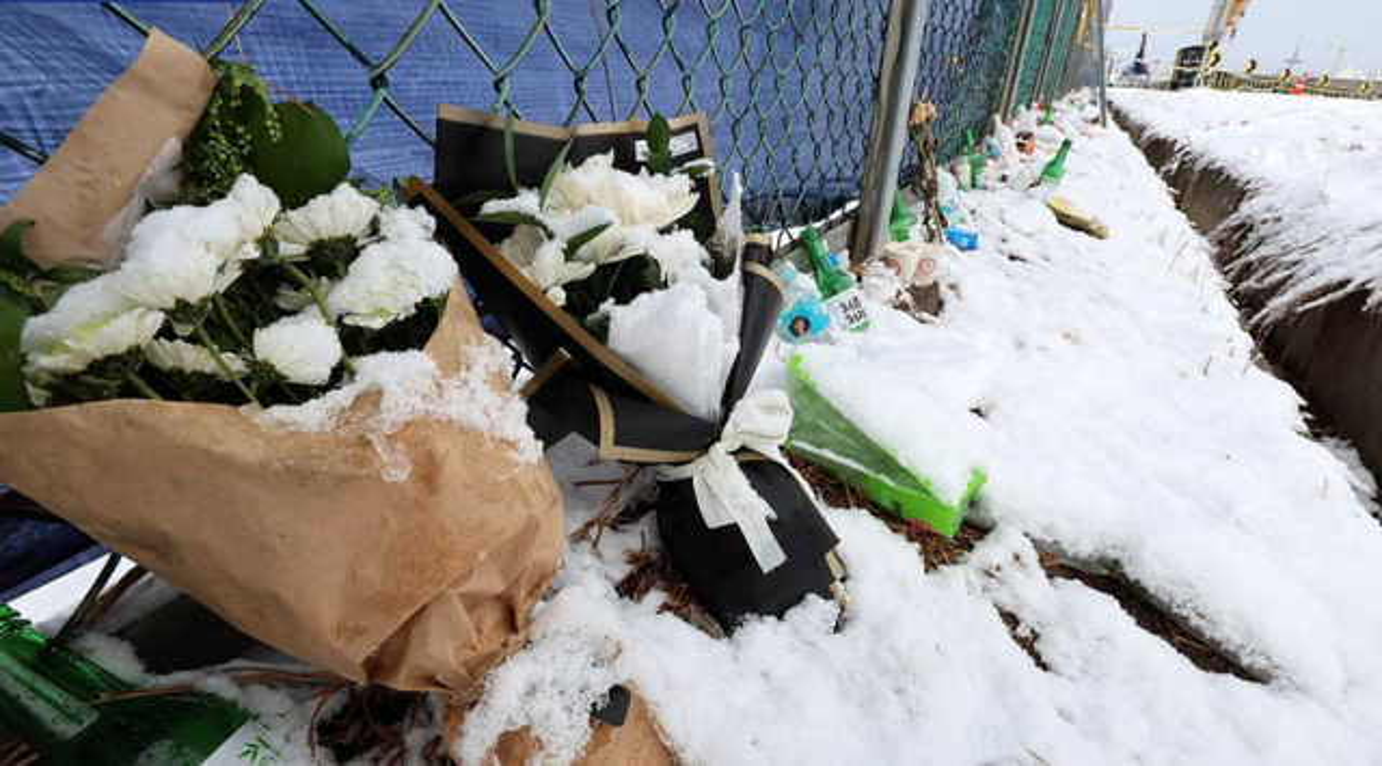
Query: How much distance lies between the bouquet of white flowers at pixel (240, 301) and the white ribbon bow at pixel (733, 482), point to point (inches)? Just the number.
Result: 14.7
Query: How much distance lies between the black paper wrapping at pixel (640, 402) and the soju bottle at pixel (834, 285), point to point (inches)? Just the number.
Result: 30.8
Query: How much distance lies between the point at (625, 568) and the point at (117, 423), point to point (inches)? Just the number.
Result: 17.6
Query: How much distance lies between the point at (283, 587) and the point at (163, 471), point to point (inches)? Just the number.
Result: 3.3
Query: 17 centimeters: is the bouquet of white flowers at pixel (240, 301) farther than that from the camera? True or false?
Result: true
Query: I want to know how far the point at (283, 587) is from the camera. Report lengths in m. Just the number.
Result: 0.378
